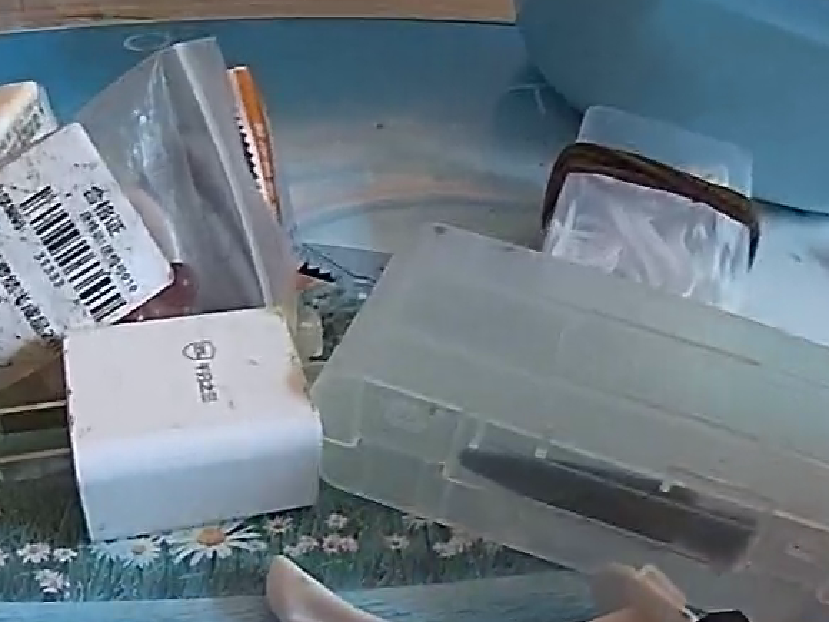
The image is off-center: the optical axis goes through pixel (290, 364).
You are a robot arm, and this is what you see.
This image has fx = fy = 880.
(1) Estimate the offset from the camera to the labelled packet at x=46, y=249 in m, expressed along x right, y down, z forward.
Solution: (-0.051, -0.023, 0.170)
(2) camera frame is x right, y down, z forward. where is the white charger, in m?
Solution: (-0.020, 0.009, 0.152)
